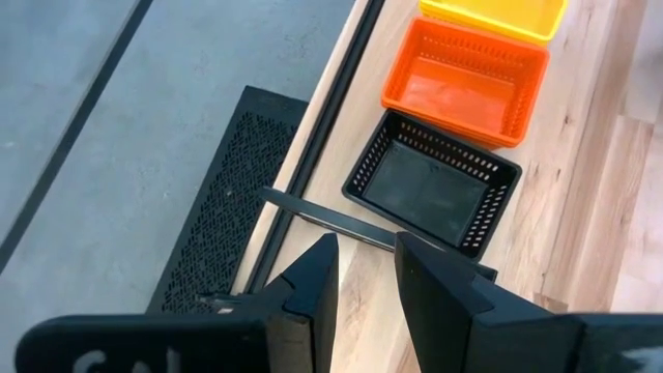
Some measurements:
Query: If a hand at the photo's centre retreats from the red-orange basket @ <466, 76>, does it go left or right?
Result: left
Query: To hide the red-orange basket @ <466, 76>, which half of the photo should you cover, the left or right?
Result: right
